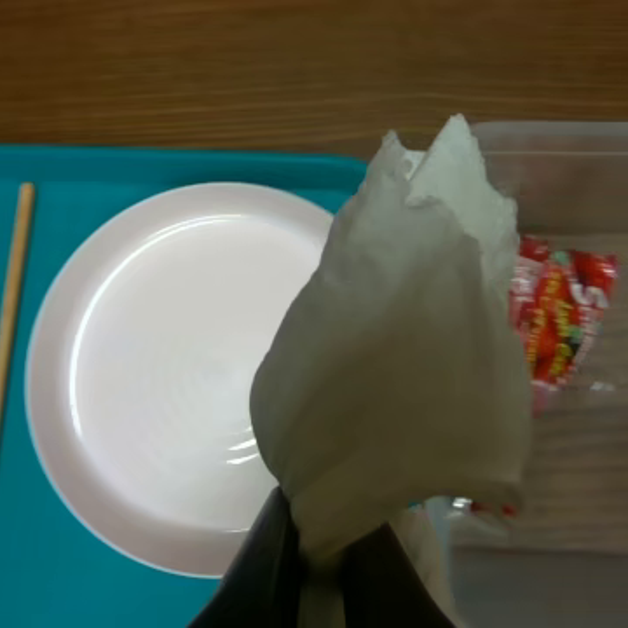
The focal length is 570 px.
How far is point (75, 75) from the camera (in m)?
0.31
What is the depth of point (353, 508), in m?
0.08
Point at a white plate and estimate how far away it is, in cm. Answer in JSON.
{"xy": [175, 286], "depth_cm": 28.6}
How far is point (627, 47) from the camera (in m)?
0.30
